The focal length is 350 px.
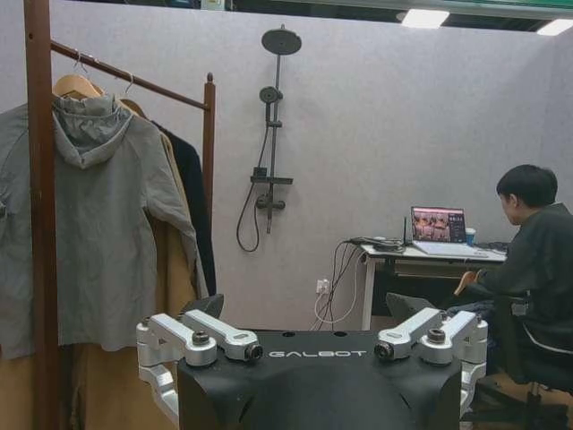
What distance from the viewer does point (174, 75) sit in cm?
232.9

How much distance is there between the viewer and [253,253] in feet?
8.030

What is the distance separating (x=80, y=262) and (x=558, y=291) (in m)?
1.632

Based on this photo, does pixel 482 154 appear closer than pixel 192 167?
No

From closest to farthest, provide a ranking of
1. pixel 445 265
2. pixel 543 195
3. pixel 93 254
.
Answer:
pixel 93 254
pixel 543 195
pixel 445 265

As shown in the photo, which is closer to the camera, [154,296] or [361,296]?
[154,296]

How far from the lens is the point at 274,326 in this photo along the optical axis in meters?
2.456

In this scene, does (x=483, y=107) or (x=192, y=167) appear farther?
(x=483, y=107)

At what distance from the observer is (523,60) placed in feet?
7.668

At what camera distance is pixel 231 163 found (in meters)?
2.386

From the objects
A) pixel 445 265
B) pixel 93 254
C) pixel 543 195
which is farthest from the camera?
pixel 445 265

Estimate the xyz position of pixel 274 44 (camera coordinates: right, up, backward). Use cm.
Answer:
(-7.7, 98.2, -198.4)

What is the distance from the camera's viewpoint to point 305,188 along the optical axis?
2409mm

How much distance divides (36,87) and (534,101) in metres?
2.771

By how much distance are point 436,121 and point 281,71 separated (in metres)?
1.091

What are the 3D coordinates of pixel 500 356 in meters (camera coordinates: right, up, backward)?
(0.889, -0.575, -1.462)

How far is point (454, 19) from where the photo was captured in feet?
16.511

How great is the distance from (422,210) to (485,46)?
1.189 m

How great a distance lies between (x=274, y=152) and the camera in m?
2.331

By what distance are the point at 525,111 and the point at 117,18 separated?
277.9cm

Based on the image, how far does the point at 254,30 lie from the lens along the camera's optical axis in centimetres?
230.5

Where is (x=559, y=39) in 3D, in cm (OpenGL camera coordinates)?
(172.3, 113.6, -223.4)

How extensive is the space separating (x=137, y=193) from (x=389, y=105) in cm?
190.6
